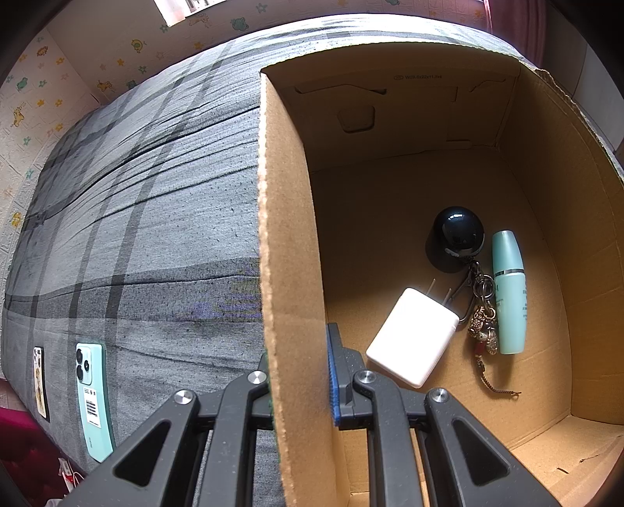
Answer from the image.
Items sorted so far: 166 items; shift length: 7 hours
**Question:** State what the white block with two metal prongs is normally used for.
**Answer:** It is normally plugged into a wall outlet to charge electronic devices.

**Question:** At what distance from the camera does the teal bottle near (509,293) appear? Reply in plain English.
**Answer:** Looking through the camera, the teal bottle near (509,293) is about 0.120 m away.

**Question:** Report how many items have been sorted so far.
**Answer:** So far, 166 items have been sorted.

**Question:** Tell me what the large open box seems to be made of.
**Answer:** It seems to be made of brown corrugated cardboard.

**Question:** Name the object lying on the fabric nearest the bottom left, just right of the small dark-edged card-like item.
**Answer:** It is a mint-colored smartphone, or a phone in a mint case, with its cameras facing up.

